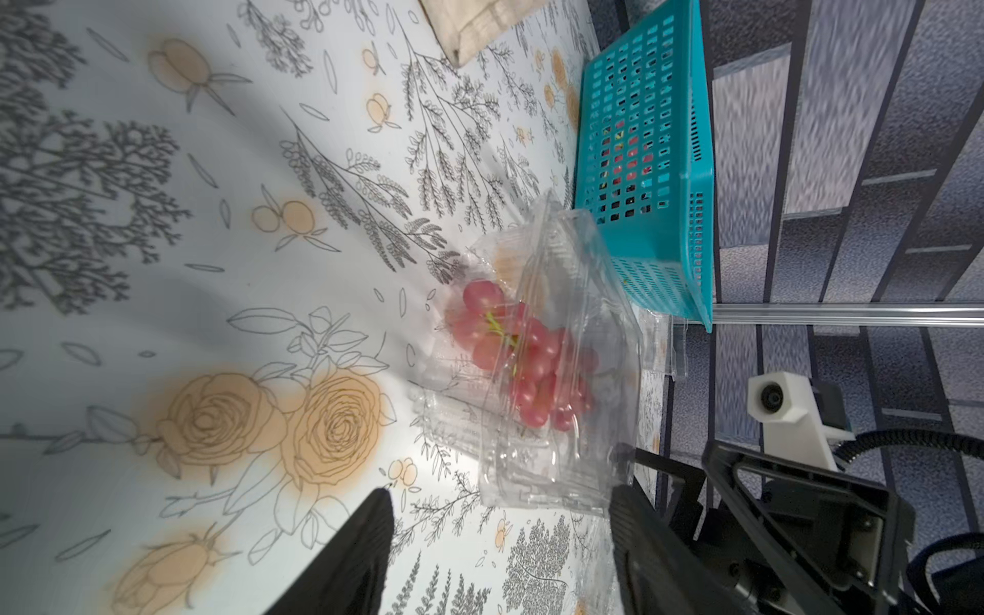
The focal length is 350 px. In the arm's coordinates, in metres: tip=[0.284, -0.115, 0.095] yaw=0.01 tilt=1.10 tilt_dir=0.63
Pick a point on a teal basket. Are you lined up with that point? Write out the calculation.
Teal basket: pixel (643, 144)
Going straight down, the gripper lands at: (332, 450)
Error right in the picture ≈ 0.222 m
Error up in the picture ≈ 0.191 m
Picture right, in the arm's axes = (cos(yaw), sin(yaw)) = (cos(0.01), sin(0.01)) = (1.000, 0.010)
Picture up, in the arm's axes = (-sin(yaw), cos(yaw)) = (-0.010, 1.000)
Move = error right × picture right + error up × picture up = 0.222 × (1.000, 0.010) + 0.191 × (-0.010, 1.000) = (0.220, 0.193) m
New position = tip + move = (0.284, -0.115) + (0.220, 0.193) = (0.504, 0.078) m
Distance to move = √(0.220² + 0.193²) = 0.293 m
Lined up (within 0.02 m)? 0.293 ≥ 0.02, so no
